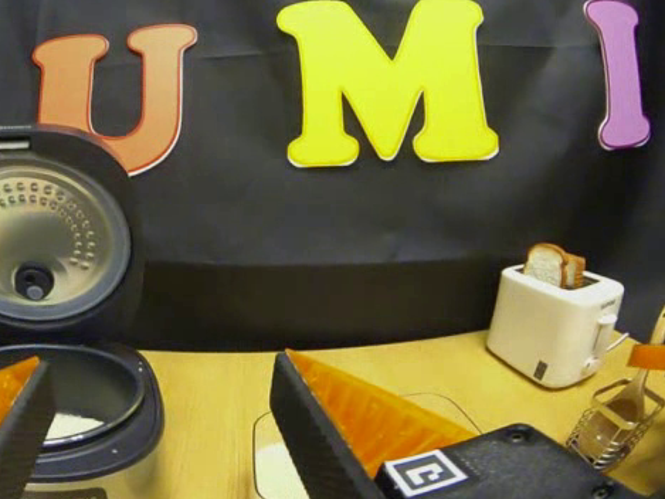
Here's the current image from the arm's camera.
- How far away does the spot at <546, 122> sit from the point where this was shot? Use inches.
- about 25.0 inches
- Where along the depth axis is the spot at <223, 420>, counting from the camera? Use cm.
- about 51.4 centimeters
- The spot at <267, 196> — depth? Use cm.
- about 67.6 centimeters
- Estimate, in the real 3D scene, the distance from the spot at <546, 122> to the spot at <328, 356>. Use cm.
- about 53.8 centimeters
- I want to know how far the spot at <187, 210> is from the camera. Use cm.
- about 67.2 centimeters
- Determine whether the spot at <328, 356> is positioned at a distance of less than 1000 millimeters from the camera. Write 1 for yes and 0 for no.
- 1
